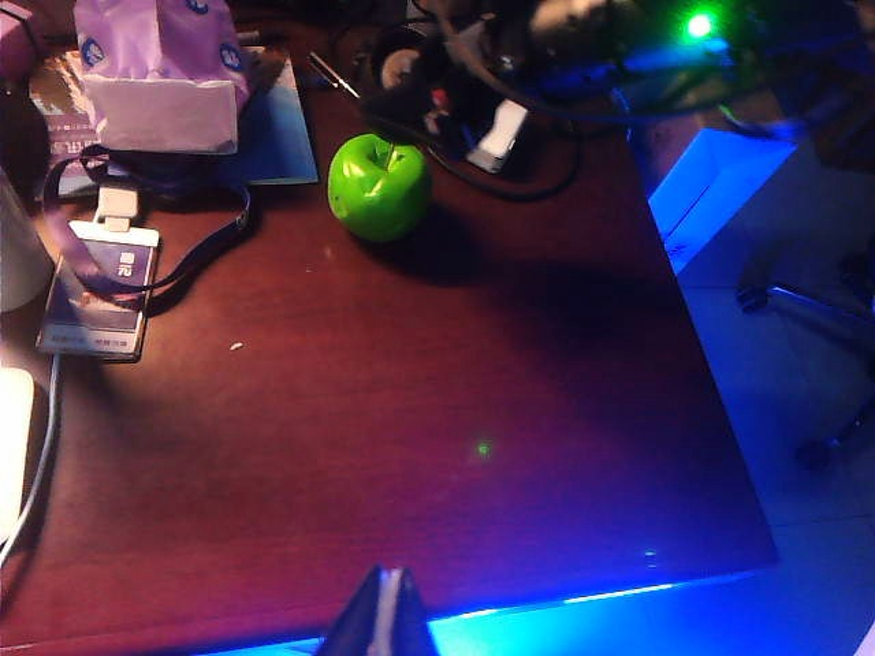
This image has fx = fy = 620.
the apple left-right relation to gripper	Left
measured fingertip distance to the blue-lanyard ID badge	16.2 inches
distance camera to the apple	17.8 inches
